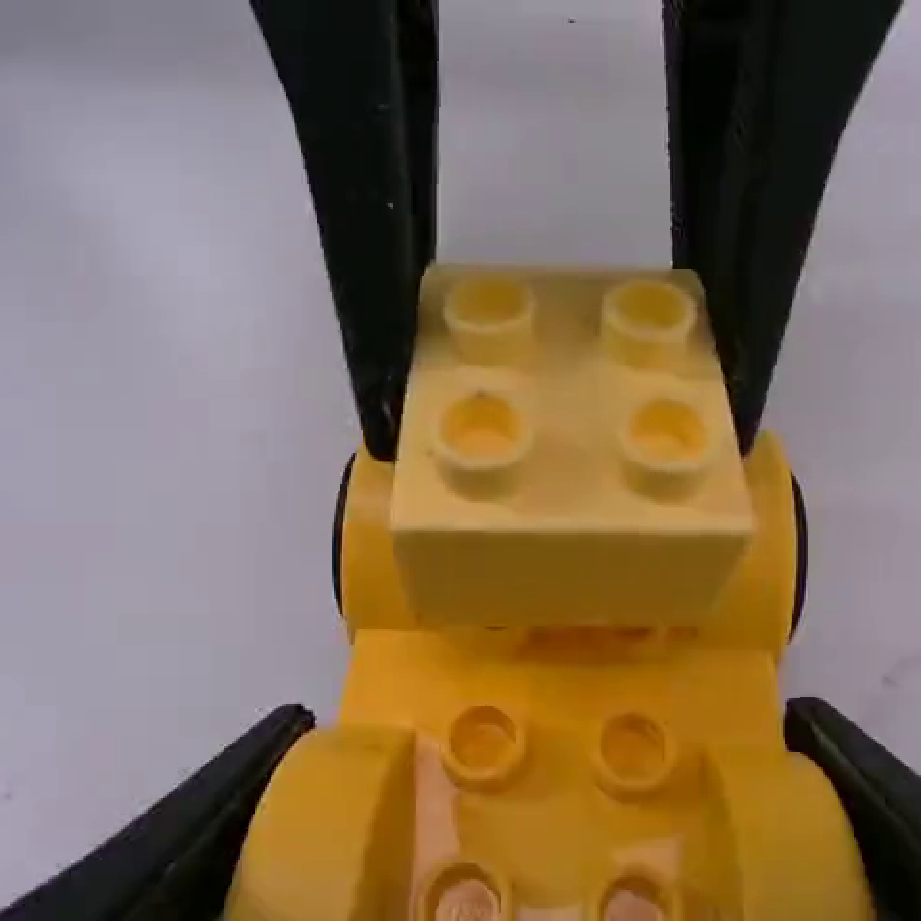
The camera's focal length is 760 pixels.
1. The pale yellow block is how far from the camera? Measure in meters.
~0.070 meters
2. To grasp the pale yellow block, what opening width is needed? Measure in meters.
~0.032 meters
